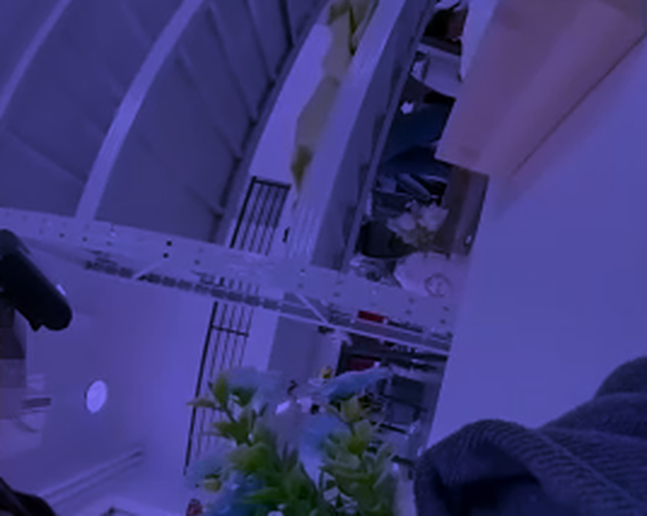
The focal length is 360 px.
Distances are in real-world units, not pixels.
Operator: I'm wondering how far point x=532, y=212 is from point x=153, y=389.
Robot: 711.6 centimetres
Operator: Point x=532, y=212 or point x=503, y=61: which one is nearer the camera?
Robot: point x=503, y=61
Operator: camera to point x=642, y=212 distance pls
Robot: 12.3 centimetres
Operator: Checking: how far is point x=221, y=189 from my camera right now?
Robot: 129.5 centimetres
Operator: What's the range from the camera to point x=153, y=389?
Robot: 623.3 centimetres
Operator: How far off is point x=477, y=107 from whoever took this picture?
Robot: 27.5 centimetres
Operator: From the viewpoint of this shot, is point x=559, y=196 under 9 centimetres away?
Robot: no
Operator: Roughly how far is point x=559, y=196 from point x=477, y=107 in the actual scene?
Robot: 10.0 centimetres
